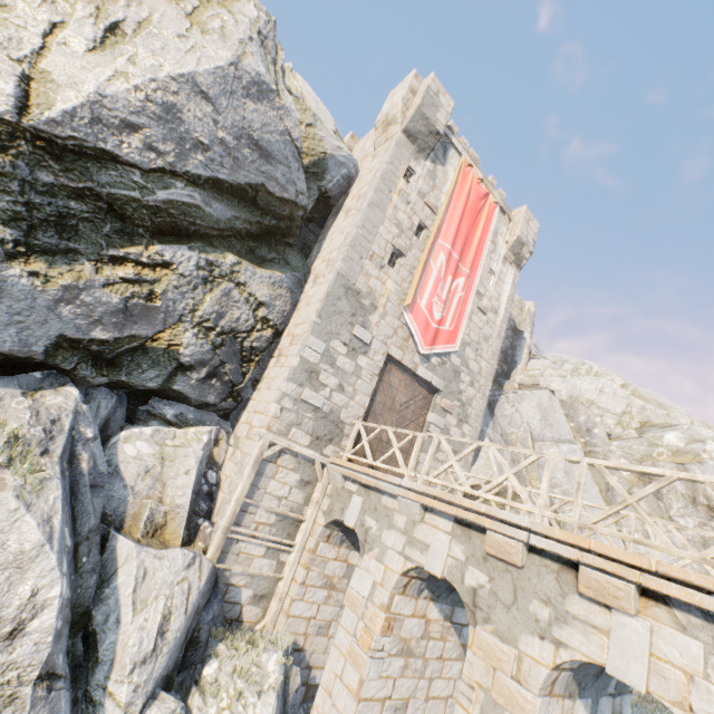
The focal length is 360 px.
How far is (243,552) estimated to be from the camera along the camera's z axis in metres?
9.10

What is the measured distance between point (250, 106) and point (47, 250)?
6.67m

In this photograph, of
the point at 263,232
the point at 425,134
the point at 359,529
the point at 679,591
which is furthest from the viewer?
the point at 425,134

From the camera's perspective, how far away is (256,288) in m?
10.9

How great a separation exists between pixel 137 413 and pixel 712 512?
76.1 feet

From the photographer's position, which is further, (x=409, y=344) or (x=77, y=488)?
(x=409, y=344)

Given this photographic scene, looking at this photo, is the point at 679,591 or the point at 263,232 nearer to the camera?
the point at 679,591

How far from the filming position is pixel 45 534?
5.64m

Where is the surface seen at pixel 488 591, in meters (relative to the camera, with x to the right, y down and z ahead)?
(2.20, 3.94, 6.00)

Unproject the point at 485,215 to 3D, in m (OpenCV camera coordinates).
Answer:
(5.79, -6.34, 16.03)

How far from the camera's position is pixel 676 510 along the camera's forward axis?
54.7 ft

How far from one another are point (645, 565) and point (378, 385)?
27.8 feet

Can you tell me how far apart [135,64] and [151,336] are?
6.02 meters

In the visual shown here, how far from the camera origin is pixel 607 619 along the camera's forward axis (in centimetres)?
477

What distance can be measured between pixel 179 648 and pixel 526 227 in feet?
65.6

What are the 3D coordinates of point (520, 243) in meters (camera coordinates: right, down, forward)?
(7.92, -5.49, 17.30)

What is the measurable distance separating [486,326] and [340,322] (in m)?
7.94

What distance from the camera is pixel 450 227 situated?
14.4m

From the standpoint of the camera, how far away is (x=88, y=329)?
7.55 meters

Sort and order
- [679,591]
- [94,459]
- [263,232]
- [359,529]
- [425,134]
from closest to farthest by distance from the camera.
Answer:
[679,591]
[94,459]
[359,529]
[263,232]
[425,134]

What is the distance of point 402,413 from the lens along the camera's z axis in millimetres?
12914

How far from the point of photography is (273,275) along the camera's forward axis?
11461 millimetres

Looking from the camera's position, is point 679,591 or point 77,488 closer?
point 679,591
